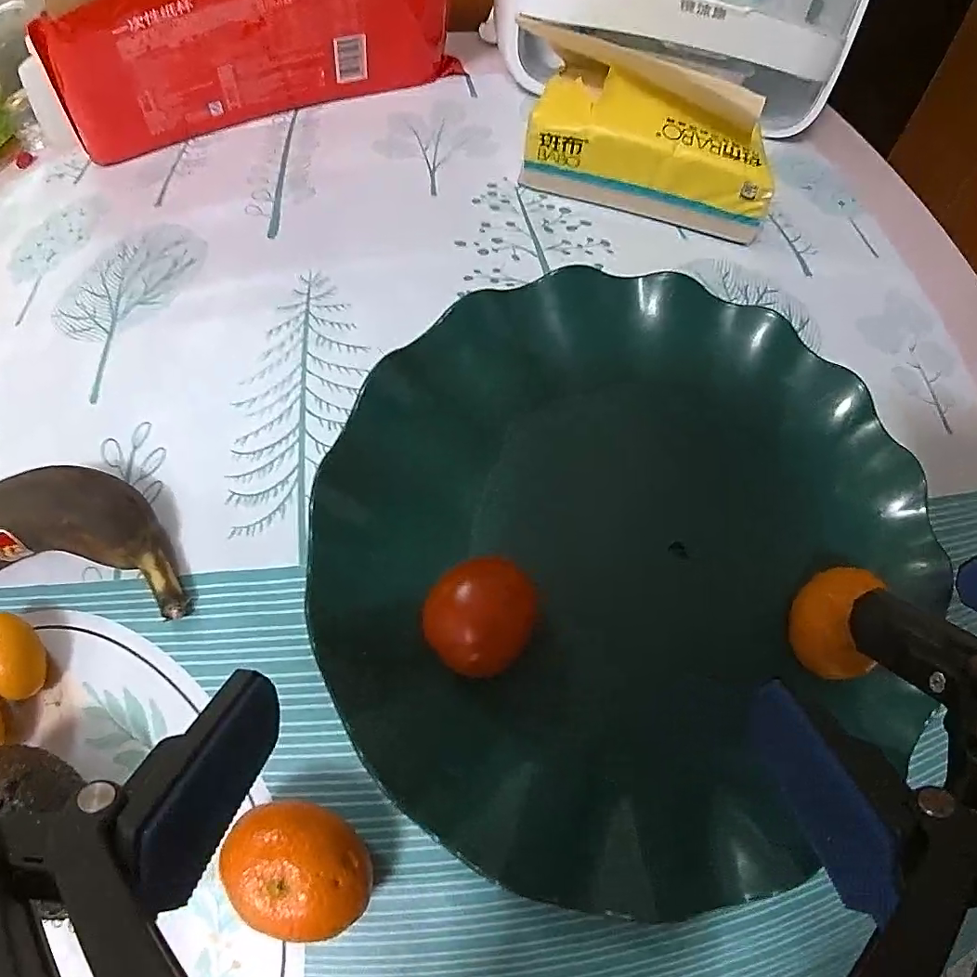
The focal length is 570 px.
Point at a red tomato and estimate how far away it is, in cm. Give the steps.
Pixel: (480, 616)
Opposite edges: (439, 658), (524, 573)
Size in the image = √((524 - 439)² + (658 - 573)²) = 120 px
True size ≈ 3.5 cm
Depth = focal length · true size / size in the image = 570 · 3.5 / 120 = 16.6 cm
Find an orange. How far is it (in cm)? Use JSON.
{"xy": [827, 634], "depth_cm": 16.0}
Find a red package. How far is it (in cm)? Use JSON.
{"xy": [246, 63], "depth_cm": 25.7}
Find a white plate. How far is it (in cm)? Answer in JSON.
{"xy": [144, 704], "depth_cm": 16.4}
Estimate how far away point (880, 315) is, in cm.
27.3
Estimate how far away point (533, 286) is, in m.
0.214
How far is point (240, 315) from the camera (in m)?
0.232
